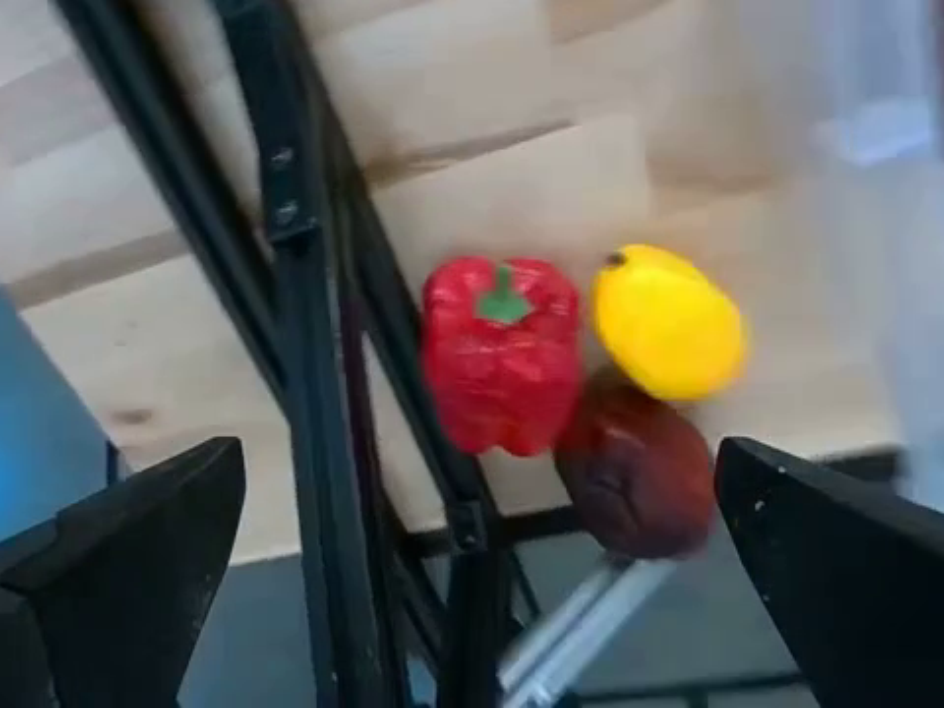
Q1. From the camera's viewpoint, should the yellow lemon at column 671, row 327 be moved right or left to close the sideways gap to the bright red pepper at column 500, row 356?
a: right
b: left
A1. b

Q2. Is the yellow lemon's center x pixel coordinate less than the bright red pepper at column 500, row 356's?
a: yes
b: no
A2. b

